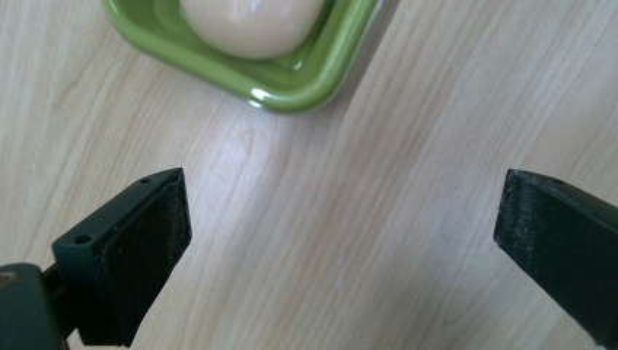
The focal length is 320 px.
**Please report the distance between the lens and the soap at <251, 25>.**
Roughly 0.112 m.

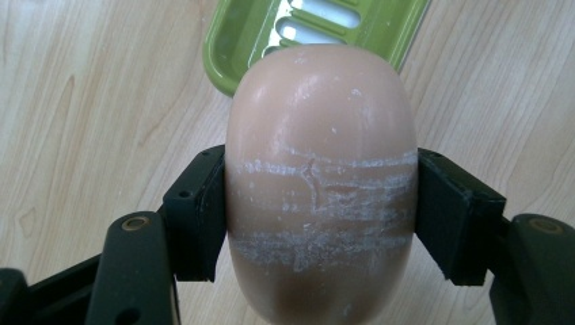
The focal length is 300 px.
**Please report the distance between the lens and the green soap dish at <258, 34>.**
Roughly 0.165 m.

